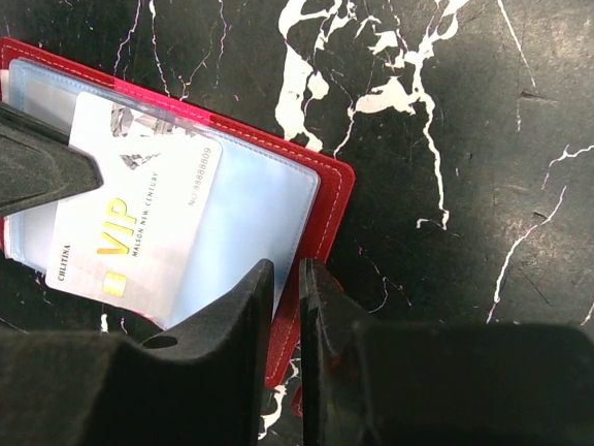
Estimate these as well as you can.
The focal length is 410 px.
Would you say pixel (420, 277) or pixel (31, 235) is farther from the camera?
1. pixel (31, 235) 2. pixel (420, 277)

1.

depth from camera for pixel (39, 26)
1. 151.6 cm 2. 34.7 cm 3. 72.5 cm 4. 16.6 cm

4.

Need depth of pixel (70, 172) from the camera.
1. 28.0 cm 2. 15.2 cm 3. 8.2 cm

2.

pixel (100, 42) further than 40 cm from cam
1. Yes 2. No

2.

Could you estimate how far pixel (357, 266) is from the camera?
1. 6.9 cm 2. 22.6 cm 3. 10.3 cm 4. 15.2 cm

4.

